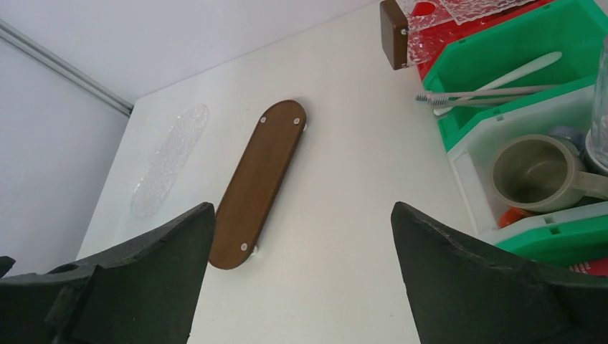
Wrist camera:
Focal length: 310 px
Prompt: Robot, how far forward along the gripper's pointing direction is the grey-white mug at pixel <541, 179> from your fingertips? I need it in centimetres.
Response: 9 cm

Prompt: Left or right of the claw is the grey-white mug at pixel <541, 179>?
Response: right

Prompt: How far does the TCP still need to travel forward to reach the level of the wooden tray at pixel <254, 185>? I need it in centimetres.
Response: 22 cm

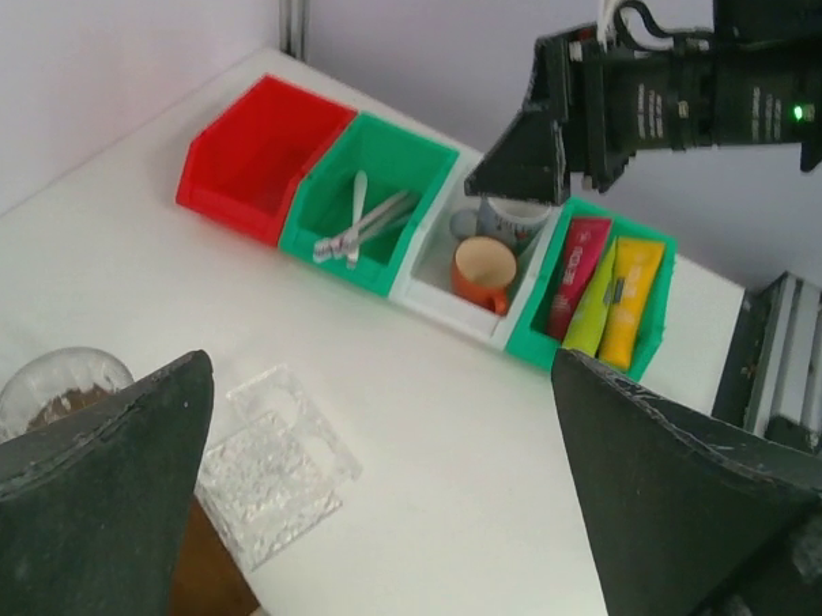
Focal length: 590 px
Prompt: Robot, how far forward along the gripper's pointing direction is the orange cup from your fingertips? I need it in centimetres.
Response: 30 cm

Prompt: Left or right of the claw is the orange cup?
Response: right

